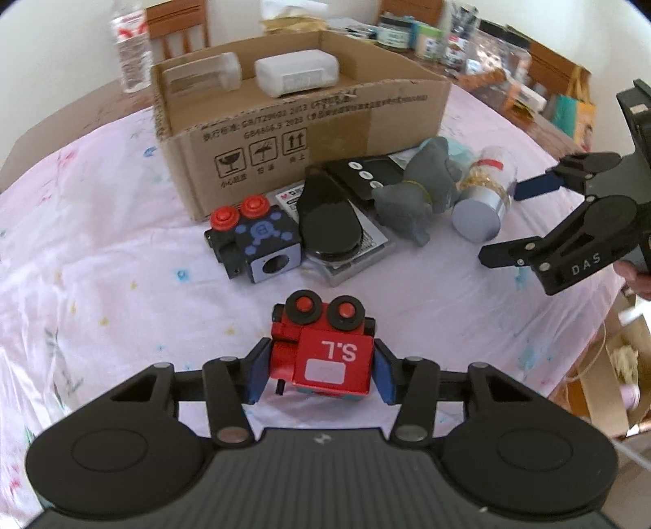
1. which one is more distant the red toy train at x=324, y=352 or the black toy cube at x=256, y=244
That's the black toy cube.
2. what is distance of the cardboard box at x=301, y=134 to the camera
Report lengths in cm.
It's roughly 19.8 centimetres from the lens.
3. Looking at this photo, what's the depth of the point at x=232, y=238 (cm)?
The depth is 17.6 centimetres.
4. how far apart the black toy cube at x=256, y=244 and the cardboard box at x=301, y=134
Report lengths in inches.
About 3.5 inches, straight-line.
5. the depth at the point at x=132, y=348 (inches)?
It's roughly 6.2 inches from the lens.
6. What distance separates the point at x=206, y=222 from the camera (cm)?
It's about 21.3 centimetres away.
